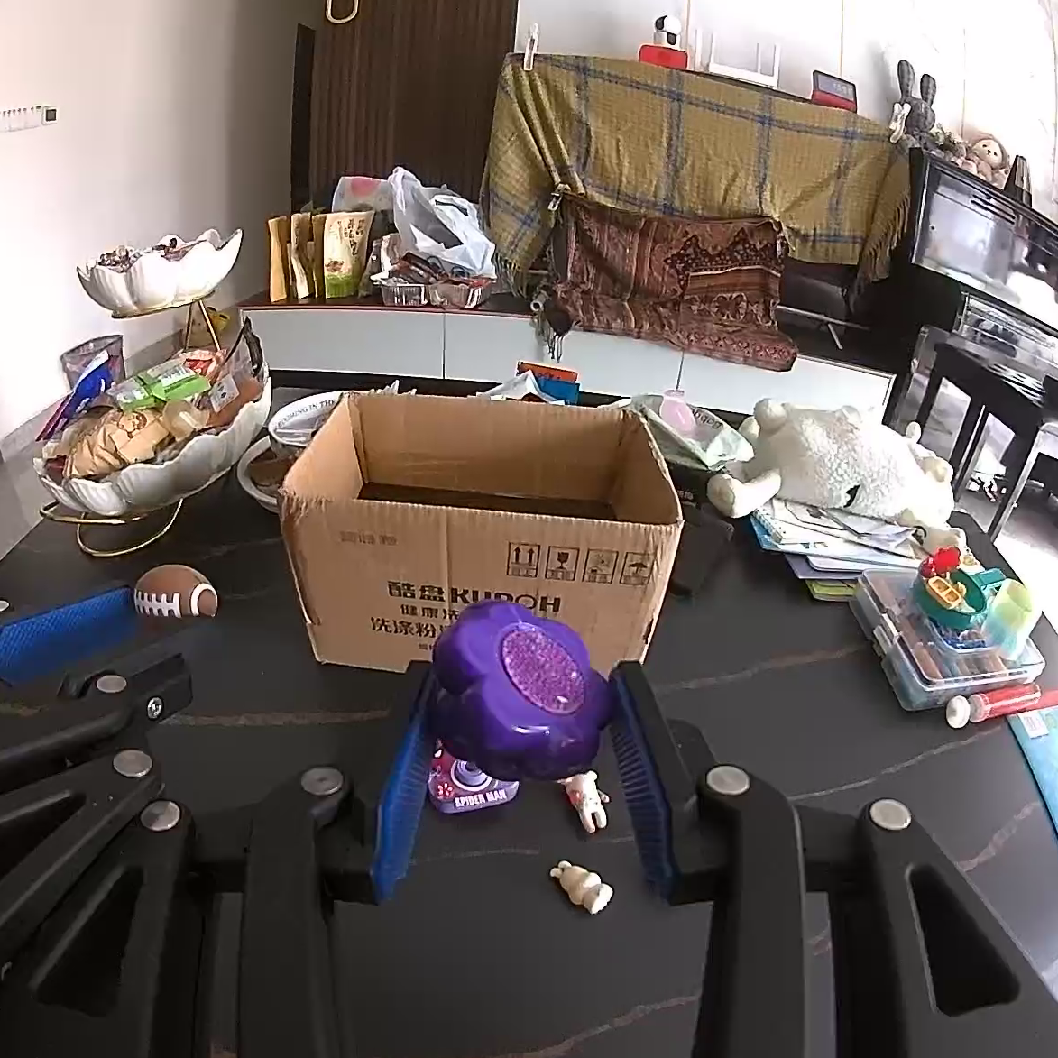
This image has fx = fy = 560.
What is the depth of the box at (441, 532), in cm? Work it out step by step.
Physical size ≈ 23.1 cm
Endpoints: (281, 532), (681, 534)
Size in the image = √((681 - 281)² + (534 - 532)²) = 400 px
Depth = focal length · physical size / size in the image = 560 · 23.1 / 400 = 32.3 cm
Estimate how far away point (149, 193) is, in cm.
189.8
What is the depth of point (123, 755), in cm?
7.0
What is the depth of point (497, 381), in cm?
150.1
